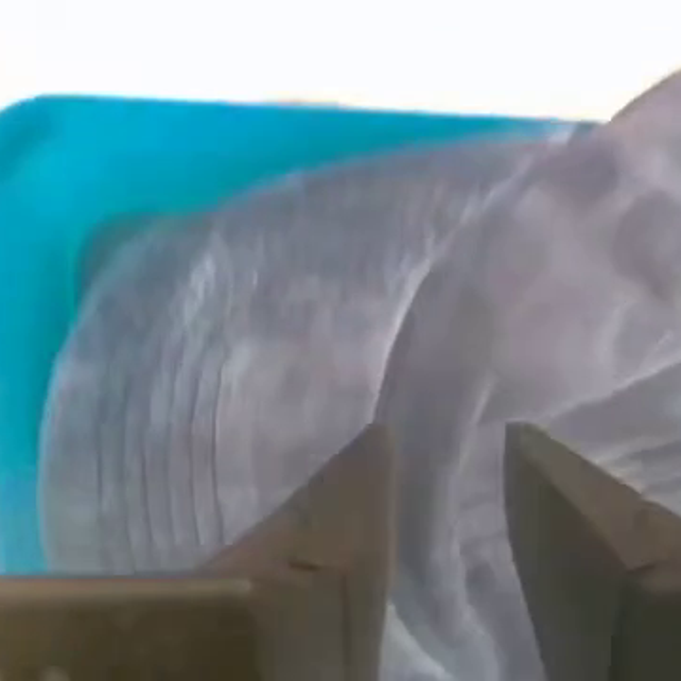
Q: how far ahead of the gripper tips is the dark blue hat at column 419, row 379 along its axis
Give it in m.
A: About 0.027 m.
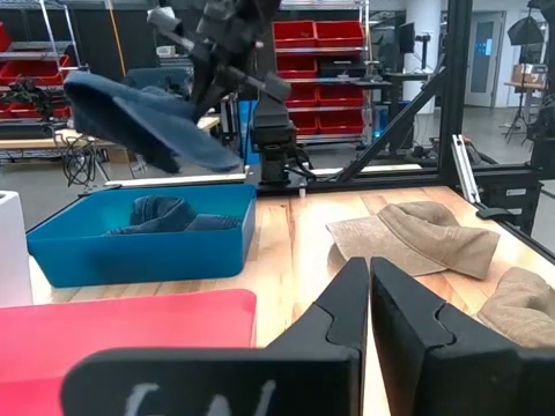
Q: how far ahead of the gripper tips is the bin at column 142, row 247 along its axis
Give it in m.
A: About 0.310 m.
